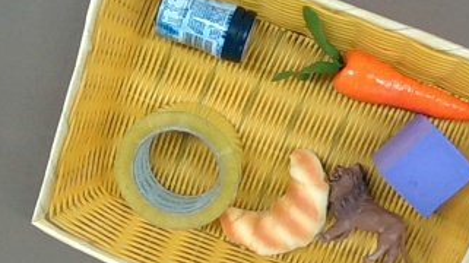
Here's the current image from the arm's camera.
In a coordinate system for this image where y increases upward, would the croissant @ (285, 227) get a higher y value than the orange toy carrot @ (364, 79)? No.
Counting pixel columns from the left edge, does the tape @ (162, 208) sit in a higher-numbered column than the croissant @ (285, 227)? No.
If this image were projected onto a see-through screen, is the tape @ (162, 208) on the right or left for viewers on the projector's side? Left.
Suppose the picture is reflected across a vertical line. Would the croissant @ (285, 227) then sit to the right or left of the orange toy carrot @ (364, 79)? Right.
